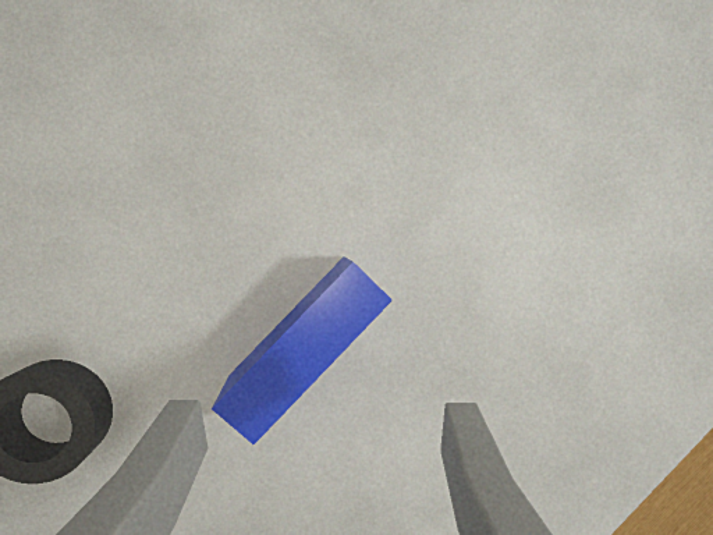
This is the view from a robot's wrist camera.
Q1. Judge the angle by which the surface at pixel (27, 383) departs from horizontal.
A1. 0°

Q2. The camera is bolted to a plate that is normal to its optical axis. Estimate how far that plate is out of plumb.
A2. 82°

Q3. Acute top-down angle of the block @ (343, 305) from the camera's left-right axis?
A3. 46°

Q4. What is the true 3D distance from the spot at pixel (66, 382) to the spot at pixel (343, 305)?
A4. 13.0 centimetres

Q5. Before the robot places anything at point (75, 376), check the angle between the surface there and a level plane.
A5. 89°

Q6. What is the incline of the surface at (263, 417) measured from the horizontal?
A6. 0°

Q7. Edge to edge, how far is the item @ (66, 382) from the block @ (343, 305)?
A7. 5.8 centimetres

